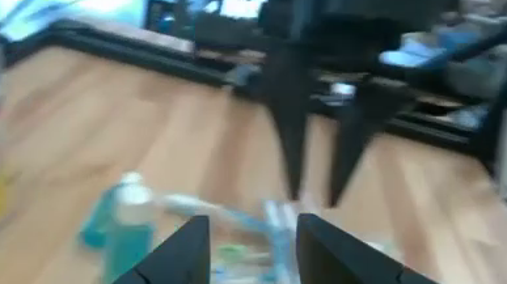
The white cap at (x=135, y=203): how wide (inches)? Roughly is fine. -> 1 inch
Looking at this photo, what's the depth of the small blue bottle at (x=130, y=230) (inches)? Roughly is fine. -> 12 inches
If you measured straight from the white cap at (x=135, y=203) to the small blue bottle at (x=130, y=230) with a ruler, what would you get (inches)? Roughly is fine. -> 1 inch
